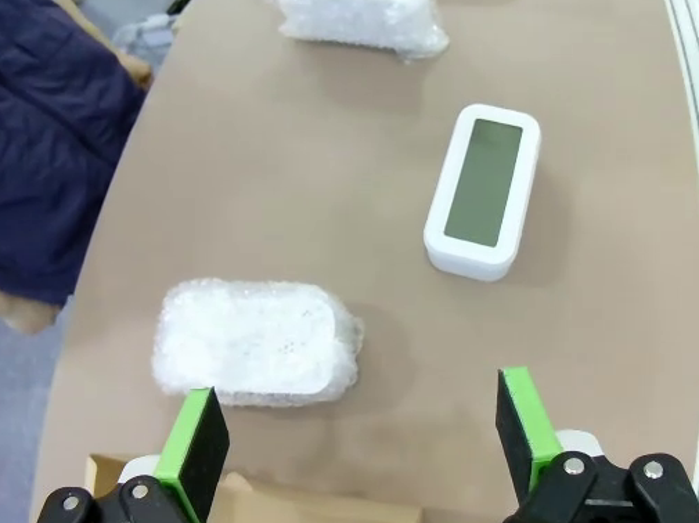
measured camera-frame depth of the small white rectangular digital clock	37.5 centimetres
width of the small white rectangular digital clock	7.1 centimetres
